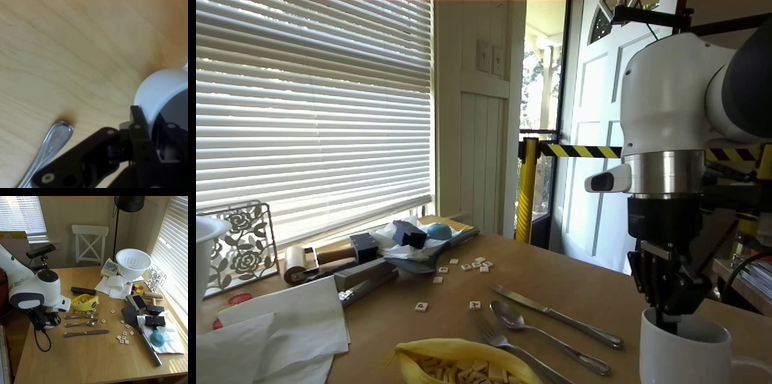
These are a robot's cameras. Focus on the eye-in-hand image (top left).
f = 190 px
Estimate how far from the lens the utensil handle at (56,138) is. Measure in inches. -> 9.0
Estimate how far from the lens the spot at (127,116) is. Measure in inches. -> 9.4
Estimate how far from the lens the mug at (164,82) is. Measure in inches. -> 5.9
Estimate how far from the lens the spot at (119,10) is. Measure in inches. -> 8.2
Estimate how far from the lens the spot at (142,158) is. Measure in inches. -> 3.4
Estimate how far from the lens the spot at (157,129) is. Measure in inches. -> 5.3
